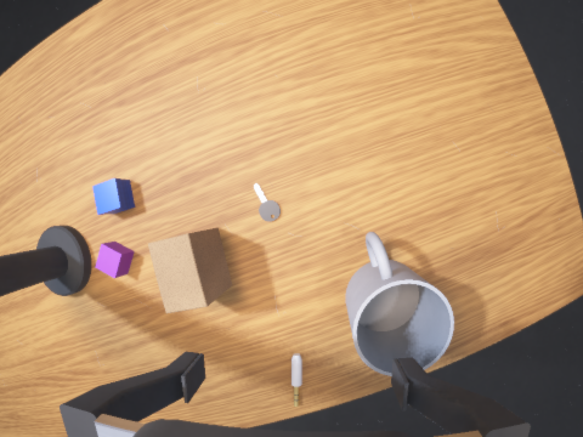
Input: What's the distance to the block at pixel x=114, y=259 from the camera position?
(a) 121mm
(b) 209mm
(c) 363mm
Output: c
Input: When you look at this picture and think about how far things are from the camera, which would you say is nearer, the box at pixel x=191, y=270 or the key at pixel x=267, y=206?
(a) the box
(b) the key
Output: a
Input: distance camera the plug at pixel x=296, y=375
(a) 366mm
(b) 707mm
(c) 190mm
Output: a
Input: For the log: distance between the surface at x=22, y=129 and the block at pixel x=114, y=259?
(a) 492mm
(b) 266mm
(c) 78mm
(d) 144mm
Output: b
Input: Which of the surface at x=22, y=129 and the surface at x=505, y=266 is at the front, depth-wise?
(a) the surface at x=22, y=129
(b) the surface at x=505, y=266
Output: b
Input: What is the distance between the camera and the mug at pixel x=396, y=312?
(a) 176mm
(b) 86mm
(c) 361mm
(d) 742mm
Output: c
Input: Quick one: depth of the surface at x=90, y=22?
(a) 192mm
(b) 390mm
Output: b
